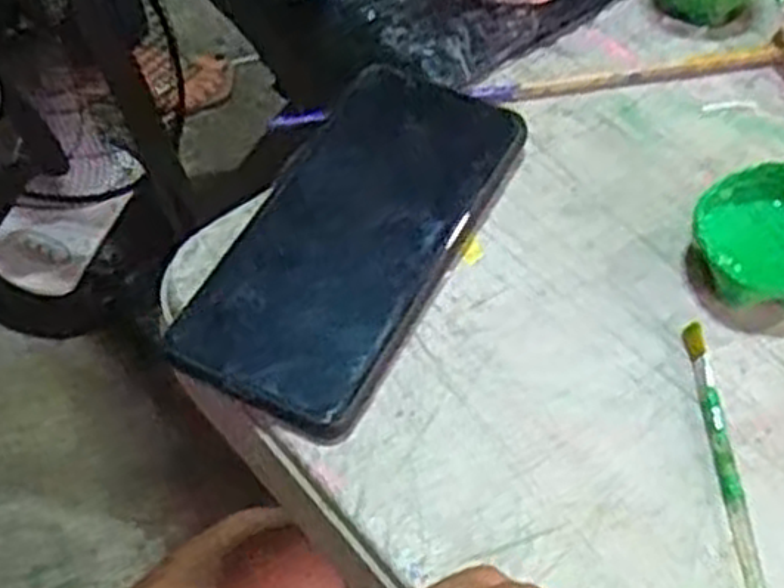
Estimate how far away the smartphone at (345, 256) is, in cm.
39.5
